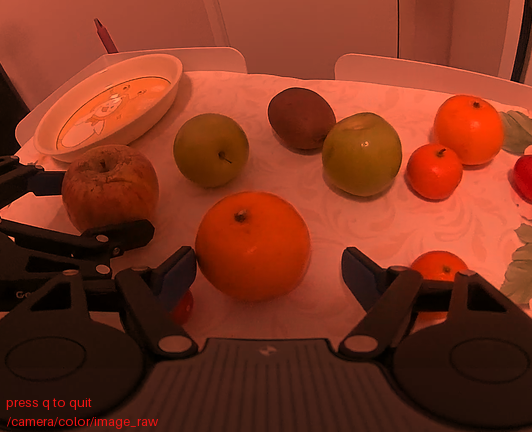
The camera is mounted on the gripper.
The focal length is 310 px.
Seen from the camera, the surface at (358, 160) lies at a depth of 180 millimetres.
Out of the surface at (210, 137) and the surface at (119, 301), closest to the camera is the surface at (119, 301).
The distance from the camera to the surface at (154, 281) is 106 millimetres.
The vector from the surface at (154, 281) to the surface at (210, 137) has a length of 126 millimetres.
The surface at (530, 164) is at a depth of 165 millimetres.
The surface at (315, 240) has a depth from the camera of 195 millimetres.
